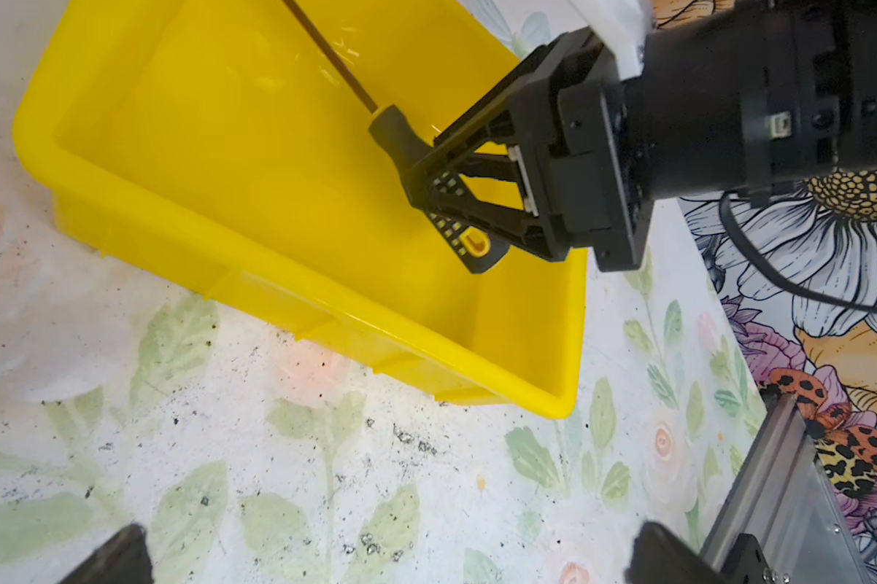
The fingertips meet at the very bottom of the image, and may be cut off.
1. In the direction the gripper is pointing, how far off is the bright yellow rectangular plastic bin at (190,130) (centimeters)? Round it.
about 19cm
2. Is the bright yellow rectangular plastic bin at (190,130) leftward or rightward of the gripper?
left
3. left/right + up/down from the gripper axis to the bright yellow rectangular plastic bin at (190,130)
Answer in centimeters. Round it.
left 10cm, up 4cm
